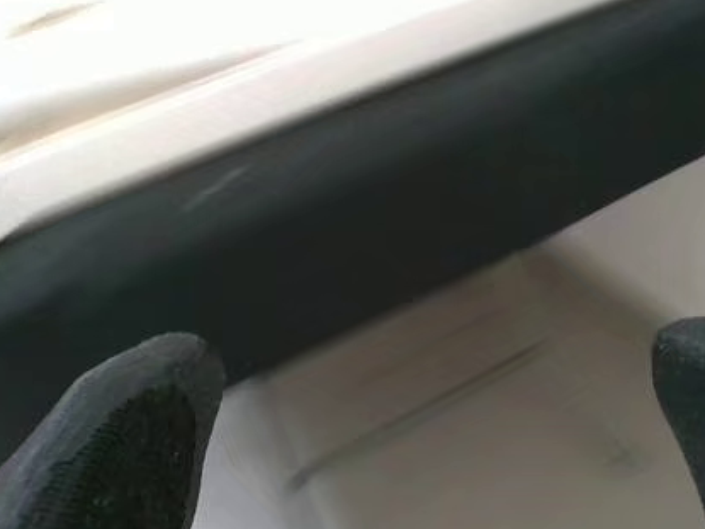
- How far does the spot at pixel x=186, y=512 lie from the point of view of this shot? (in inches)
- about 3.5 in
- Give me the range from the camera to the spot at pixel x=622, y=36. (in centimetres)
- about 39.4 cm
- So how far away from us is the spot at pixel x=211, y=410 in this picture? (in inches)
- about 3.9 in
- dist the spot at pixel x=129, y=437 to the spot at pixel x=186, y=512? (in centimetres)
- about 1.9 cm
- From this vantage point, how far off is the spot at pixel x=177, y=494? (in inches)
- about 3.4 in
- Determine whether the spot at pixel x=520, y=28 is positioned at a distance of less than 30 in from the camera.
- yes
